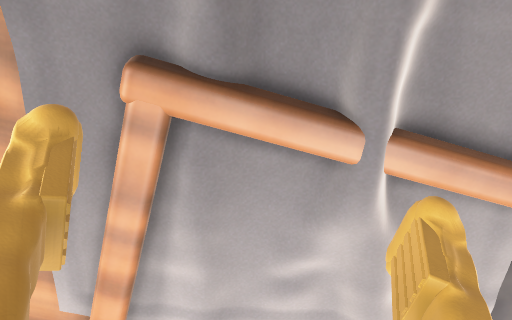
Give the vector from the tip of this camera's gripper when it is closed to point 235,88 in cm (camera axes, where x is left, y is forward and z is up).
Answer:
(0.7, 6.7, 4.3)

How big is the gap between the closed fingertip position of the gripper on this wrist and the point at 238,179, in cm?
9.8

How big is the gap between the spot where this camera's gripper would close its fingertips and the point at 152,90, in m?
0.086

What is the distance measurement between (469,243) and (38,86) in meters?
0.257

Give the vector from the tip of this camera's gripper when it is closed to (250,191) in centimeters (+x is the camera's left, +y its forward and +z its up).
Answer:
(0.0, 10.2, -0.8)

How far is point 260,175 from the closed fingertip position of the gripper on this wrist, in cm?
9.8

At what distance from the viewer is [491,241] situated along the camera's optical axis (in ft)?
0.835

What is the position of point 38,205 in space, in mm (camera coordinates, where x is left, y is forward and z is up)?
(45, 89, -9)

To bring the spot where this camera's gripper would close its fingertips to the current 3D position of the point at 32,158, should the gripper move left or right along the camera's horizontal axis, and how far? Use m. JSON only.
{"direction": "left", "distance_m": 0.050}

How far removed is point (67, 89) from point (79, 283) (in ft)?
0.437

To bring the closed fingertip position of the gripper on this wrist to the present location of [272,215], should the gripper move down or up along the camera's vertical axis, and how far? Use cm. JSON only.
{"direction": "down", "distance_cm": 2.2}

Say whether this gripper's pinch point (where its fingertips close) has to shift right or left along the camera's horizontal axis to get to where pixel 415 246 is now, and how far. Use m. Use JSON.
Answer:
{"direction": "right", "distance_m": 0.047}

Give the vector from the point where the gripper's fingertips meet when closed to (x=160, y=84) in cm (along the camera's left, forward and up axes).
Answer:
(4.1, 5.9, 4.4)

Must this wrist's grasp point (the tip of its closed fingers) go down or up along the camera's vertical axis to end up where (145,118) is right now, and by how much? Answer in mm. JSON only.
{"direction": "up", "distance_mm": 29}

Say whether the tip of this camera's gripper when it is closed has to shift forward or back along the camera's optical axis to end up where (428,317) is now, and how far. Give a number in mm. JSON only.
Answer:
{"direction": "back", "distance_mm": 30}

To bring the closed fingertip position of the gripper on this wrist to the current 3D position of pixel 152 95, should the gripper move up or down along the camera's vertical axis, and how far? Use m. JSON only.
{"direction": "up", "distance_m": 0.039}

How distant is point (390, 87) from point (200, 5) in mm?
95

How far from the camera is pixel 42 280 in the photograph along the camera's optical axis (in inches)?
11.21

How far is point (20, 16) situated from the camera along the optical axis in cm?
20.0

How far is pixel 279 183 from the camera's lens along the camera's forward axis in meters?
0.235
